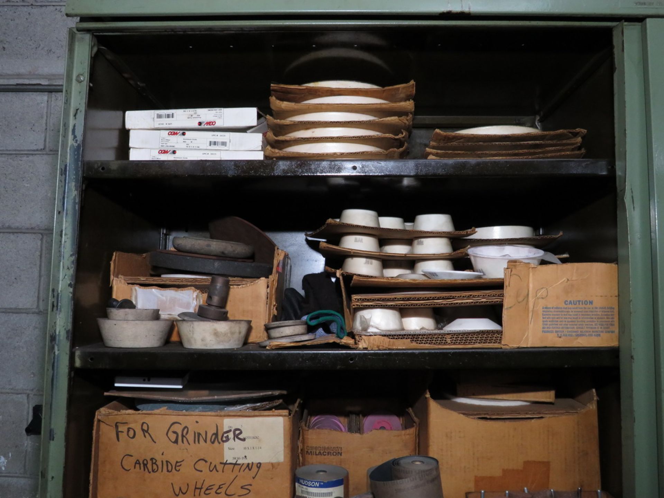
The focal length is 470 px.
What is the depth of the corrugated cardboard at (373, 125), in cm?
111.7
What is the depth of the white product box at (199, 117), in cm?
114.1
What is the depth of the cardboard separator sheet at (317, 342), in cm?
101.9
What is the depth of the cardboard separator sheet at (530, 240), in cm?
118.2
